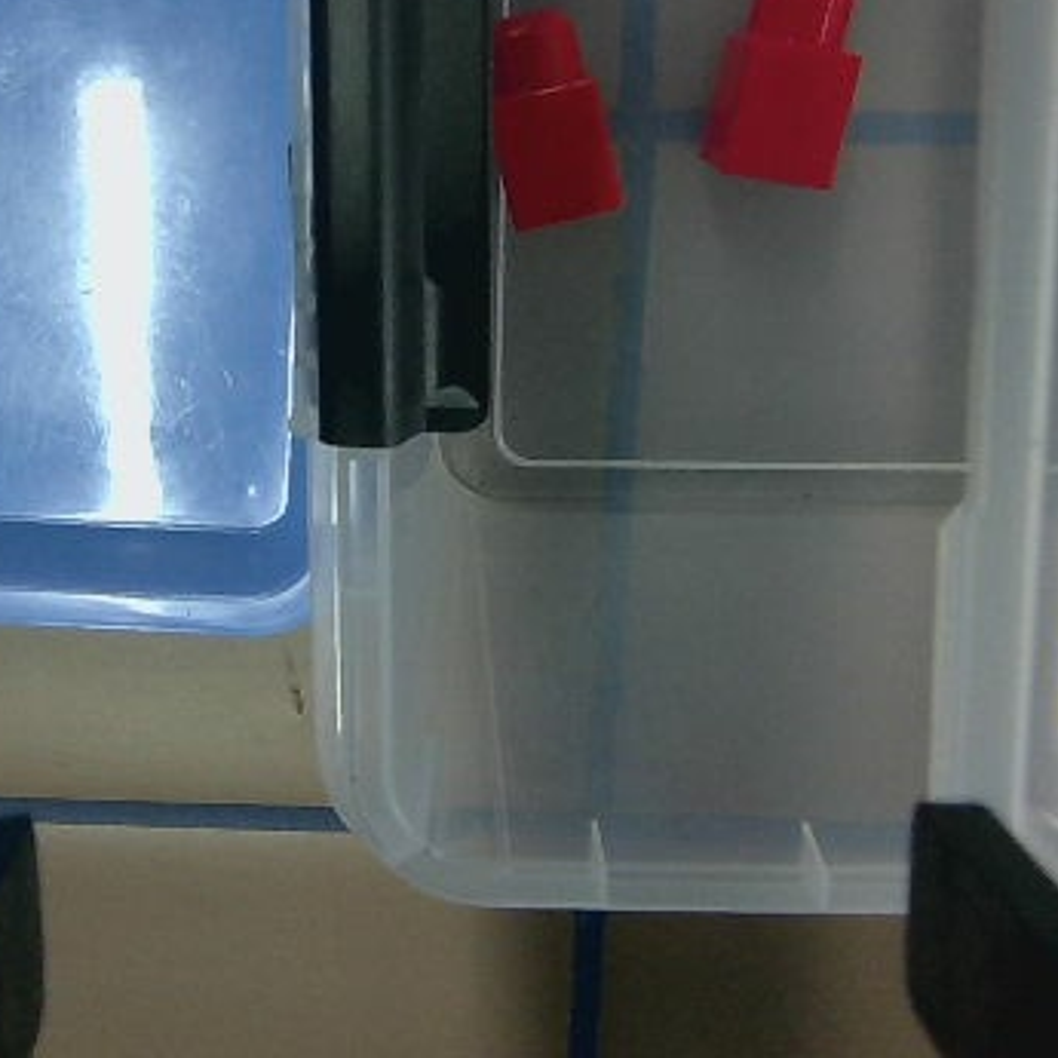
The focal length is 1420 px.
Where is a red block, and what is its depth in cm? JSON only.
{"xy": [786, 90], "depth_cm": 38.3}
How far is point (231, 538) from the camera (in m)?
0.46
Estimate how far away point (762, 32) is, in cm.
38.6
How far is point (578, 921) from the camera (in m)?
0.49
